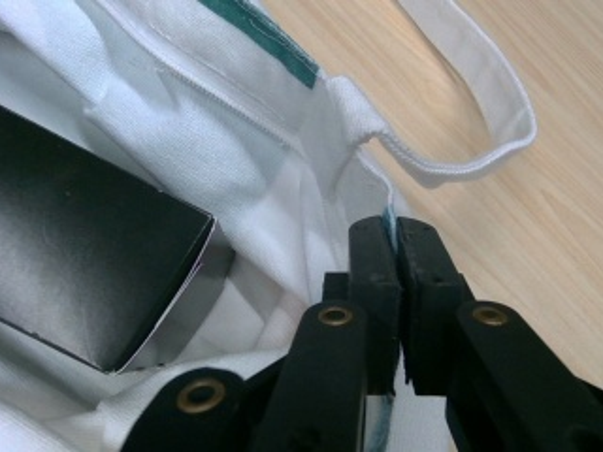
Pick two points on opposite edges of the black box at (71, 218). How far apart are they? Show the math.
Actual size: about 4.8 cm
Endpoints: (16, 327), (102, 160)
Apparent size = sqrt((102 - 16)^2 + (327 - 160)^2) = 188 px
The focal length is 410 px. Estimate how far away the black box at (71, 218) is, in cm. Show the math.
Distance = focal length * actual size / apparent size = 410 * 4.8 / 188 = 10.5 cm
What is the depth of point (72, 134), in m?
0.170
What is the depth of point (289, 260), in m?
0.139
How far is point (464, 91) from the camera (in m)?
0.224
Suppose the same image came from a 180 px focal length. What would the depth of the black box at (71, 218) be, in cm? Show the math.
Distance = focal length * actual size / apparent size = 180 * 4.8 / 188 = 4.6 cm
